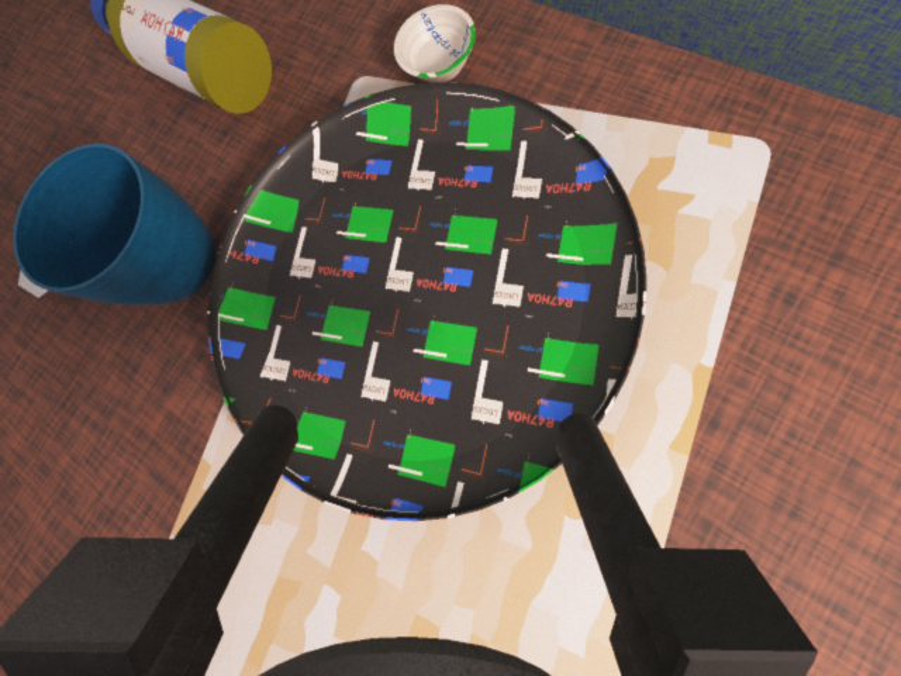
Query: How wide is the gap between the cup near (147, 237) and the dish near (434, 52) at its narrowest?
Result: 15 cm
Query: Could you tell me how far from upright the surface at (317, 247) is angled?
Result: 90 deg
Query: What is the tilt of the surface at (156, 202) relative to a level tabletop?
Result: 88 deg
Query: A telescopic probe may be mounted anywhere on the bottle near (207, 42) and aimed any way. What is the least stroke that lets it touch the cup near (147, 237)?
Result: 6 cm
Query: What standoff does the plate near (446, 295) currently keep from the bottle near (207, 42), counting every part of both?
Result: 6 cm
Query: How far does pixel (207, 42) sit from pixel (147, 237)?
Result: 13 cm
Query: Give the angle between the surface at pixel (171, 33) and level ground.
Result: 17 deg
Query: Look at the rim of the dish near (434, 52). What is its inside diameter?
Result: 5 cm
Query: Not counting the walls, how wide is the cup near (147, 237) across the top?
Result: 8 cm
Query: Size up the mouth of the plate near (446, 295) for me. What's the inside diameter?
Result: 24 cm
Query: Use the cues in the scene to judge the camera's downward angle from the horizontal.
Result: 74 deg
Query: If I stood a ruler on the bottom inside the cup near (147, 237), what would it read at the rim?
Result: 6 cm
